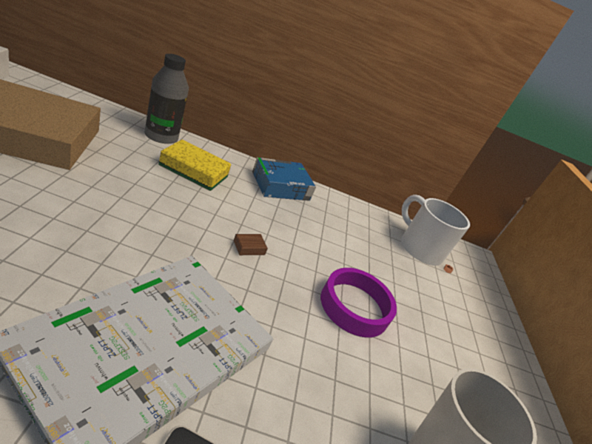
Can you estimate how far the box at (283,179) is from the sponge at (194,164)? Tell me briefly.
roughly 136 mm
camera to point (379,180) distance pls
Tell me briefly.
Roughly 1103 mm from the viewpoint.
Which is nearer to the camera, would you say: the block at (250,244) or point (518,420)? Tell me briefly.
Point (518,420) is the nearer one.
